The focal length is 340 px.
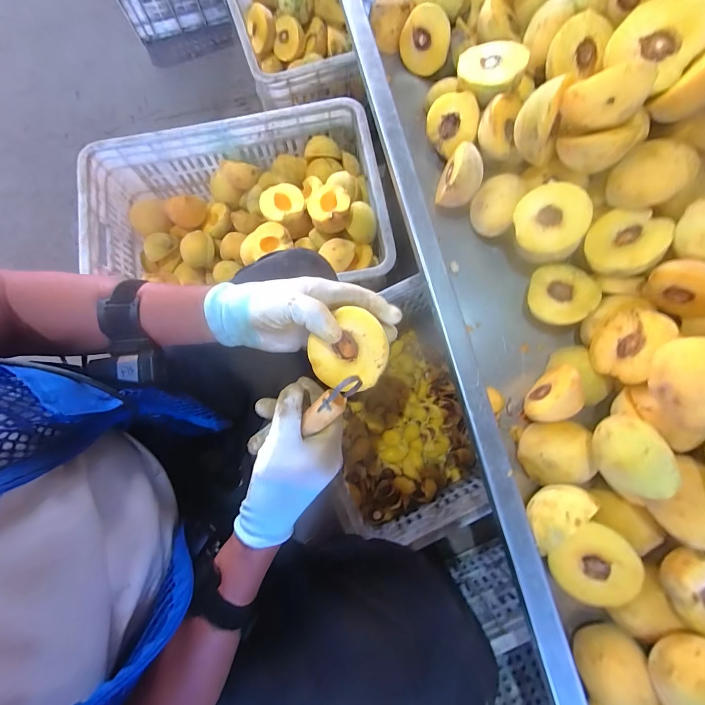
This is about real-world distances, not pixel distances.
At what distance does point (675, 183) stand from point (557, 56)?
190 mm

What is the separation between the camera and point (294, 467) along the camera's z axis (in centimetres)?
29.3

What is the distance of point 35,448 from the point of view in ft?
0.758

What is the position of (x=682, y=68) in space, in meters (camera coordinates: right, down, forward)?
(0.314, -0.271, 0.319)

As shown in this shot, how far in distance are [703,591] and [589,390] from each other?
0.189 metres

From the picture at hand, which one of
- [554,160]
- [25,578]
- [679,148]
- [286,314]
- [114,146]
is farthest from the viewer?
[114,146]

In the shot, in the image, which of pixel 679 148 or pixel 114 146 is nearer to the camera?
pixel 679 148

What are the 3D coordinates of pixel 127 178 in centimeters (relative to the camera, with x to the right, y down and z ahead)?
(-47.0, -36.2, 69.9)

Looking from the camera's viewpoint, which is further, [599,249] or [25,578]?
[599,249]

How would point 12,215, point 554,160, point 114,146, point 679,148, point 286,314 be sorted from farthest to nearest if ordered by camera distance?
point 12,215, point 114,146, point 554,160, point 679,148, point 286,314

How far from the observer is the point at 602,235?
37.1cm

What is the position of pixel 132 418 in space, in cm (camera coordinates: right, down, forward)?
(-21.2, 6.3, 32.3)

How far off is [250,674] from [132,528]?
16.3 cm

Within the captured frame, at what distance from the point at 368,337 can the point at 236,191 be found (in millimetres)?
548

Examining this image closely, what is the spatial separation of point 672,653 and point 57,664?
1.509ft

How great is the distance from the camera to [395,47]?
47.6cm

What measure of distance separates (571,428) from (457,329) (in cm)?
15.5

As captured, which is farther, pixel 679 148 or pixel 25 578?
pixel 679 148

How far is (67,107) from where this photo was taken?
3.215 feet

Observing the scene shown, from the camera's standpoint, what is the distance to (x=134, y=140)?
0.615 meters

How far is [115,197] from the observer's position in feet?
2.223

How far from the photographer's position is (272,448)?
0.974ft

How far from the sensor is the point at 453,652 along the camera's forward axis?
269mm
